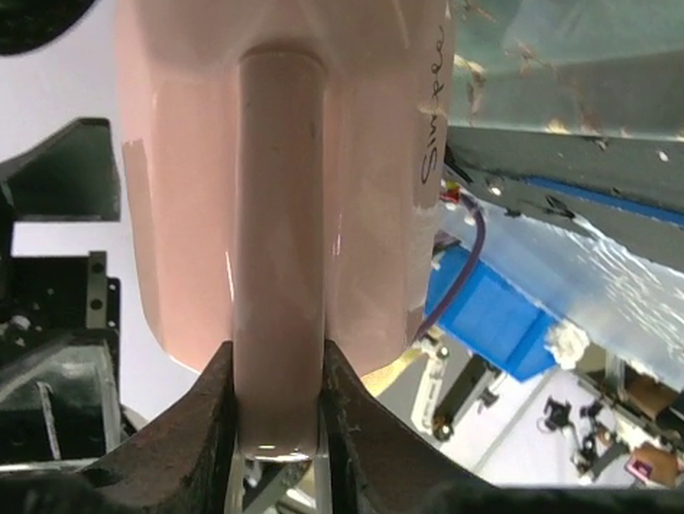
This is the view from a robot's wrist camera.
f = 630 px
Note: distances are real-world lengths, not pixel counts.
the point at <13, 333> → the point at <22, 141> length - 48 cm
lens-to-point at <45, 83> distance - 67 cm
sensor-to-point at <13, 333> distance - 28 cm
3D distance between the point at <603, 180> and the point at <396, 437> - 21 cm
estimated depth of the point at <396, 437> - 9 cm
